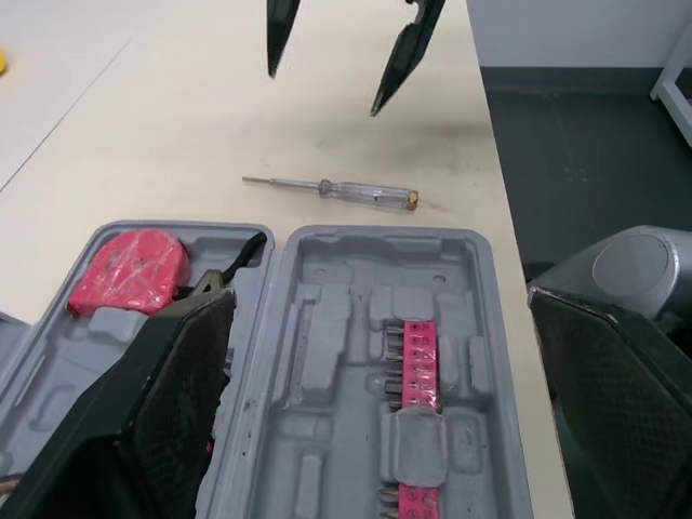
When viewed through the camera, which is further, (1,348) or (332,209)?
(332,209)

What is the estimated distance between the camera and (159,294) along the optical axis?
238 mm

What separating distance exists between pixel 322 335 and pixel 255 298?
4.5 centimetres

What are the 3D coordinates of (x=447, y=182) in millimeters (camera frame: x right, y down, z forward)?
(71, -57, 307)

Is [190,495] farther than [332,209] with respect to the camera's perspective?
No

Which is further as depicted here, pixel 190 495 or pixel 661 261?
pixel 661 261

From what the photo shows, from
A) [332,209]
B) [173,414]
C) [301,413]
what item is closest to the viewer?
[173,414]

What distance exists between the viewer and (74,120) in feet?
1.28

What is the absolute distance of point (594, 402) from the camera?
0.251ft

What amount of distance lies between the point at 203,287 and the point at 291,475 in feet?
0.37

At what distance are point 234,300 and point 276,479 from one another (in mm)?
116

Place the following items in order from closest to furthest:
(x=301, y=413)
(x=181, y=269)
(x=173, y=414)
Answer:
1. (x=173, y=414)
2. (x=301, y=413)
3. (x=181, y=269)

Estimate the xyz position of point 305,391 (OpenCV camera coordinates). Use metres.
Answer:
(-0.020, 0.063, 0.204)

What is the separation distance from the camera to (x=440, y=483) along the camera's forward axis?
18.4 centimetres

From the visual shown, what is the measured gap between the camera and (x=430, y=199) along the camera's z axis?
29.7 cm

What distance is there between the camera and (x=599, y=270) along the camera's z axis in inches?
13.57

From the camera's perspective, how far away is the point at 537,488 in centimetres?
18.6

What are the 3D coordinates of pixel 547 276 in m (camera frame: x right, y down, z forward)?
(0.187, 0.014, 0.396)

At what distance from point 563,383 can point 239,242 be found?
21.5 cm

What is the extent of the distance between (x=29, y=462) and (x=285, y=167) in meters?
0.23

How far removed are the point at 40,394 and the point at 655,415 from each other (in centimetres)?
25.5

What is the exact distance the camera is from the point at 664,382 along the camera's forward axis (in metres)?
0.06

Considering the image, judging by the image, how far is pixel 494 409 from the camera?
194 millimetres
